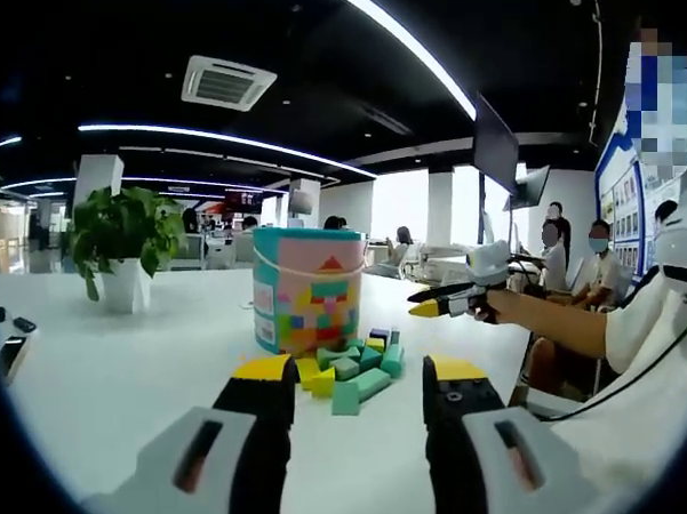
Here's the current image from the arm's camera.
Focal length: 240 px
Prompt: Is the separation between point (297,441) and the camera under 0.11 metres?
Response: No

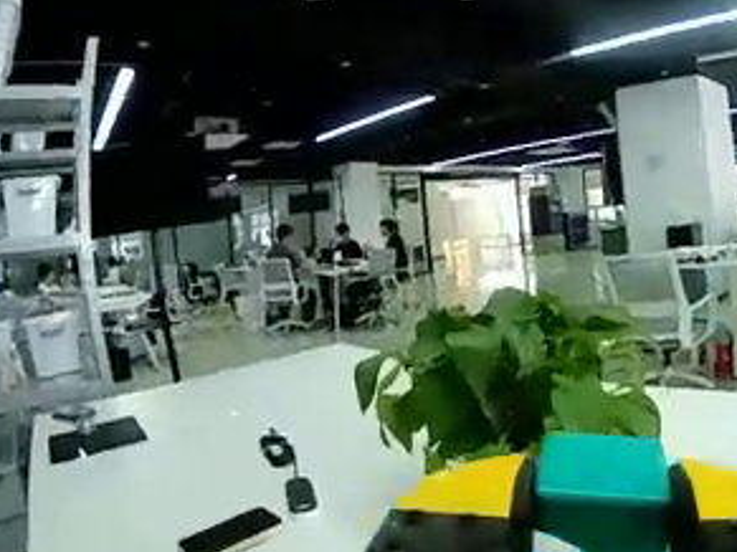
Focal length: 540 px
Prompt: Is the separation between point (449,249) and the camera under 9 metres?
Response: Yes

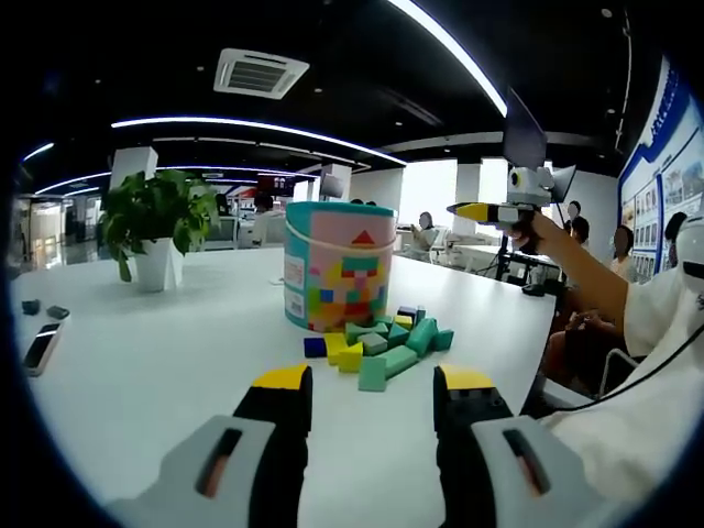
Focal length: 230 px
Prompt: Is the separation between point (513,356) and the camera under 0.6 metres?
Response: Yes

